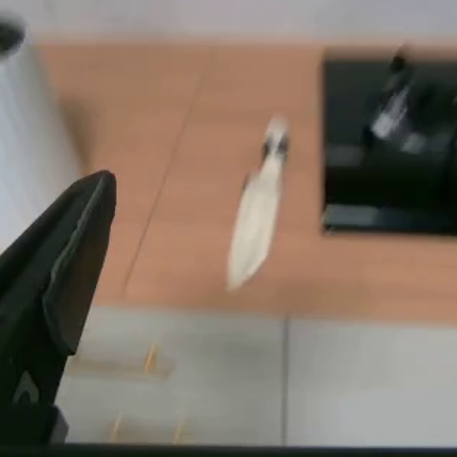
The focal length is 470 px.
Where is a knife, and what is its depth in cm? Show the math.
Location: (256, 217)
Opposite edges: (240, 201), (277, 209)
Size in the image = sqrt((277 - 240)^2 + (209 - 201)^2) = 38 px
Real size: about 4.0 cm
Distance from the camera = focal length * real size / size in the image = 470 * 4.0 / 38 = 49.5 cm
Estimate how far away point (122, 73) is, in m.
0.708
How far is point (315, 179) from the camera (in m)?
0.531
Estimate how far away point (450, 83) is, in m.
0.602
